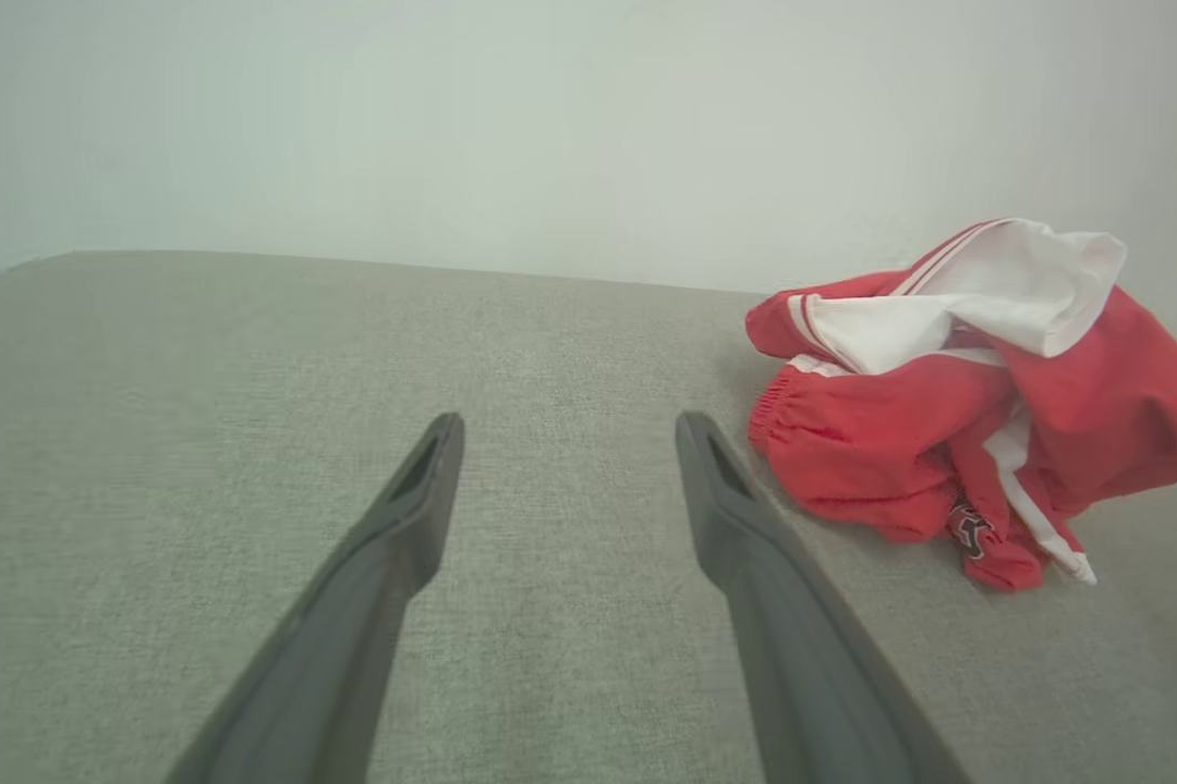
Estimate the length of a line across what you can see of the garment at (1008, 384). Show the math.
True size ≈ 15.5 cm
Opposite edges: (825, 515), (1131, 298)
Size in pixels = √((1131 − 825)² + (515 − 298)²) = 375 px
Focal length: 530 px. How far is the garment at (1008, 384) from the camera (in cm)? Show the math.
Distance = focal length × true size / size in pixels = 530 × 15.5 / 375 = 21.9 cm
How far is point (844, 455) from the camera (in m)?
0.238
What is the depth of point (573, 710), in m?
0.184
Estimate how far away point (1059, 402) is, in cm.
20.1
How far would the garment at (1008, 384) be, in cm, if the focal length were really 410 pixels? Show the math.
Distance = focal length × true size / size in pixels = 410 × 15.5 / 375 = 16.9 cm
